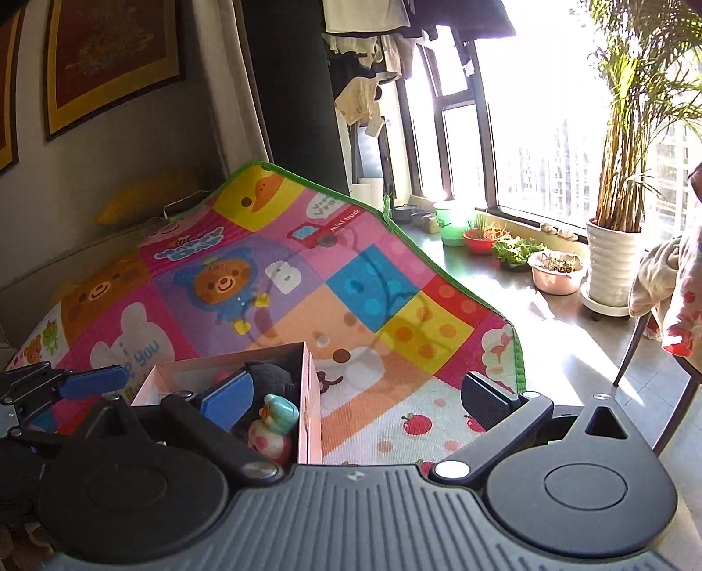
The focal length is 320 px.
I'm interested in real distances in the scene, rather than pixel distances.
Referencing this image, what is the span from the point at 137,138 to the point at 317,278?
111.7 centimetres

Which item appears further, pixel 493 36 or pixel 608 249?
pixel 493 36

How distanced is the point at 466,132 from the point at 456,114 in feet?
0.652

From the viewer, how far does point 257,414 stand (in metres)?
0.268

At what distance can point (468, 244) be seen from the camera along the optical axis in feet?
7.322

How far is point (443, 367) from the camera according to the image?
1.280 feet

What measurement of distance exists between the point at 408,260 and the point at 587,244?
1.662 metres

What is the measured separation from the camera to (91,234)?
3.231 feet

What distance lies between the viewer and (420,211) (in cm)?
320.9

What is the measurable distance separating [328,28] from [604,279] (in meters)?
1.746

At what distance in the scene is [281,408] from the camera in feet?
0.798

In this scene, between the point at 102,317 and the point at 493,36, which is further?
the point at 493,36

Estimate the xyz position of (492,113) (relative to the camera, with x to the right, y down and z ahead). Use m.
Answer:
(1.069, -1.427, 2.103)

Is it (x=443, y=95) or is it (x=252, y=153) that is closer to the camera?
(x=252, y=153)

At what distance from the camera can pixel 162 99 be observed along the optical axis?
937 millimetres

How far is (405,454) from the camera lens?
278 millimetres

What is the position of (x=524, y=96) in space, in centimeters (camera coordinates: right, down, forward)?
(116.2, -137.6, 171.8)

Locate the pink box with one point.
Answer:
(313,387)
